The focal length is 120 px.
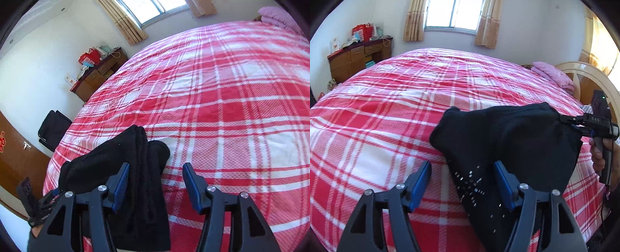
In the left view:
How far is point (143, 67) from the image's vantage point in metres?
0.436

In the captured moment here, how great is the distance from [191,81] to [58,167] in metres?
0.474

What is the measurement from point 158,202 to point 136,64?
61.1 cm

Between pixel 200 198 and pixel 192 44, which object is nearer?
pixel 200 198

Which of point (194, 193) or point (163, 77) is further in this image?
point (163, 77)

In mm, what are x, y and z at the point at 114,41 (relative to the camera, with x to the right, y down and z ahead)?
(-805, -1766, 1689)

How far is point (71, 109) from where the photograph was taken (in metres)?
1.599

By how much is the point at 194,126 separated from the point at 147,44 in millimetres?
2141

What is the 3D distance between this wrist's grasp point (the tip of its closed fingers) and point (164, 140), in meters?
0.041

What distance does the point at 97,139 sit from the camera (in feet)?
0.859

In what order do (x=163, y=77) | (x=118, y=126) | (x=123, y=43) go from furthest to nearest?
(x=123, y=43) > (x=163, y=77) > (x=118, y=126)

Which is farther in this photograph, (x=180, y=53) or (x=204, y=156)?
(x=180, y=53)

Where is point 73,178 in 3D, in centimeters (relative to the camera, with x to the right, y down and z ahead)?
(-16.8, 9.1, 18.5)

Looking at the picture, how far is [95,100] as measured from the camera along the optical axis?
1.597 ft

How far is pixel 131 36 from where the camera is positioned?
146.3 cm

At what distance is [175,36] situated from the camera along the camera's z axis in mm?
674

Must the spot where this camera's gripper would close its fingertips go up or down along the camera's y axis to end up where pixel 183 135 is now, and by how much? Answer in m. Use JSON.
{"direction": "up", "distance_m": 0.034}

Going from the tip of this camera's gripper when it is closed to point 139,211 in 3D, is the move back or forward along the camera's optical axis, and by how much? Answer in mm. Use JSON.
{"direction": "back", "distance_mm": 39}

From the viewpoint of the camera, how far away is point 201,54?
0.265 m

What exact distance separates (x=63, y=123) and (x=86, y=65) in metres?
1.043

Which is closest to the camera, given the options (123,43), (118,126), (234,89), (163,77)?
(234,89)

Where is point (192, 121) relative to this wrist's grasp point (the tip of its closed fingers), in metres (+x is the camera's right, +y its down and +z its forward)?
(0.047, -0.051, 0.021)

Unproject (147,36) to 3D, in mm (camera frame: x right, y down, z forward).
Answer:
(-141, -1592, 1478)

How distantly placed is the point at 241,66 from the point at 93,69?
189.1 centimetres

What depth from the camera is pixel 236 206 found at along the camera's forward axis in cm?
5.5

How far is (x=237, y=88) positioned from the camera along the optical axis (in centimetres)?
13.9

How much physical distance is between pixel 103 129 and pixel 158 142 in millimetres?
187
